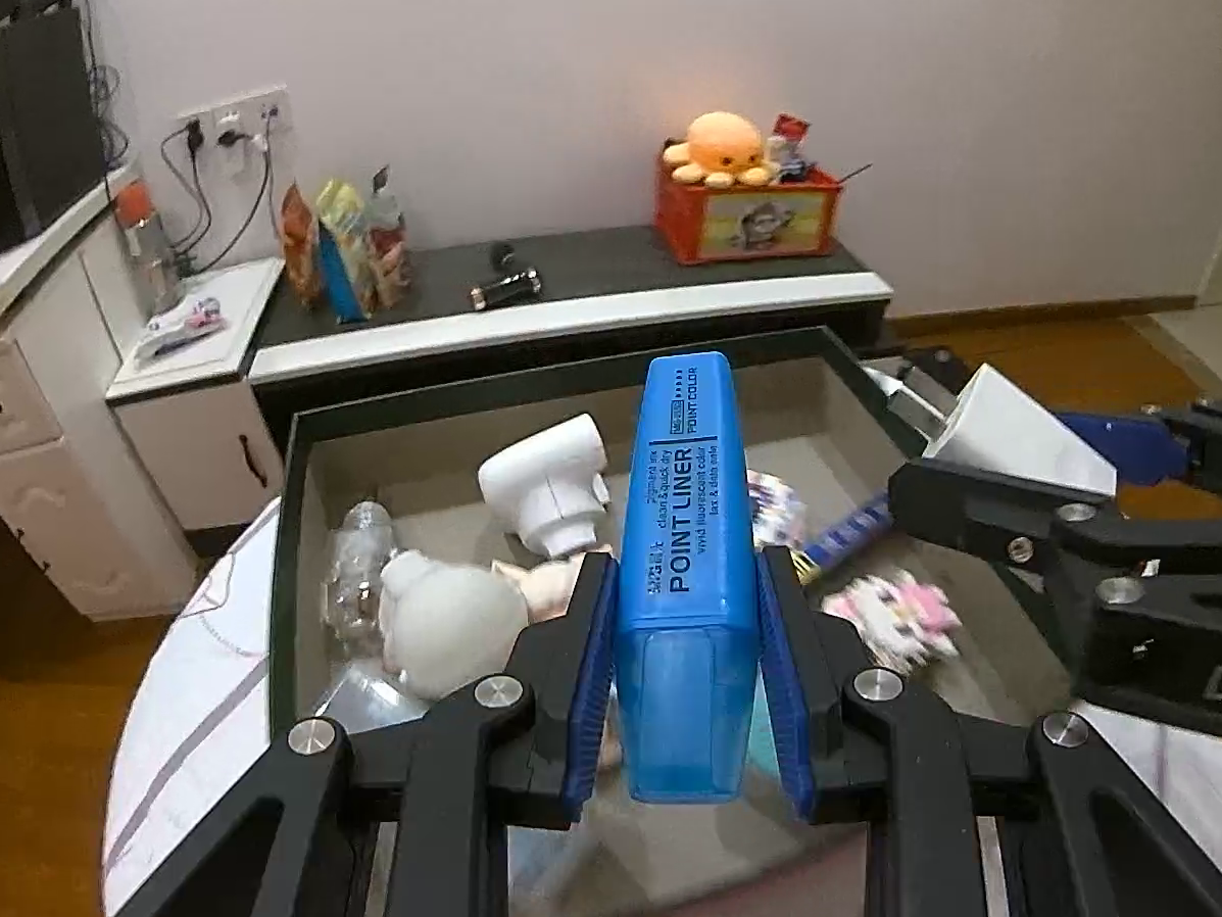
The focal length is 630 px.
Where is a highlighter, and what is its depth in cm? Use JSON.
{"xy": [687, 523], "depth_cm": 11.7}
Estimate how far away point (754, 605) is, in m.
0.107
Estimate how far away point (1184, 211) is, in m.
1.885
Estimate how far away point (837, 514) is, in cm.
30.4
